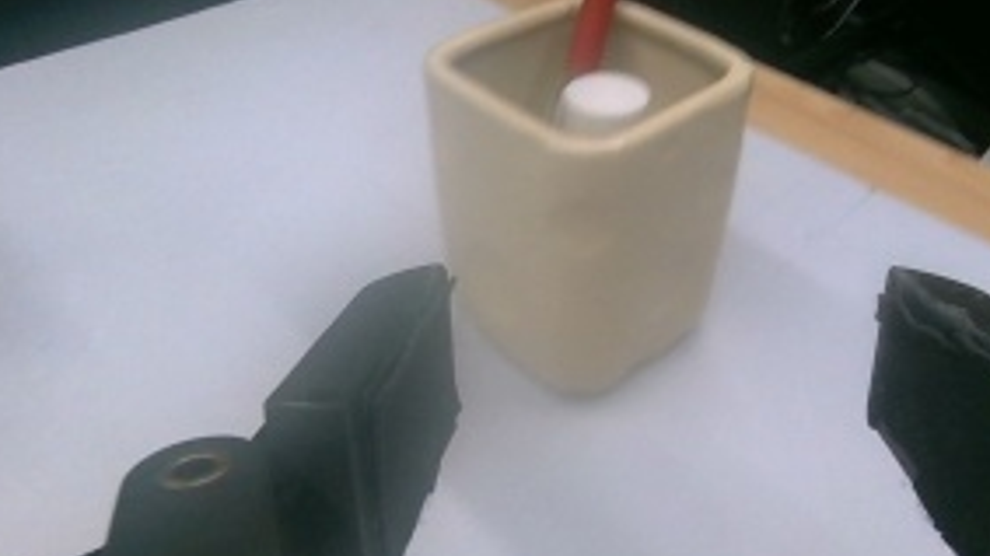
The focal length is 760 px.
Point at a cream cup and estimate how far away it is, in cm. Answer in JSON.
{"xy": [592, 225], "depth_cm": 21.1}
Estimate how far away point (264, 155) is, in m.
0.369
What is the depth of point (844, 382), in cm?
28.5
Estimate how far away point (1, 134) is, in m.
0.371
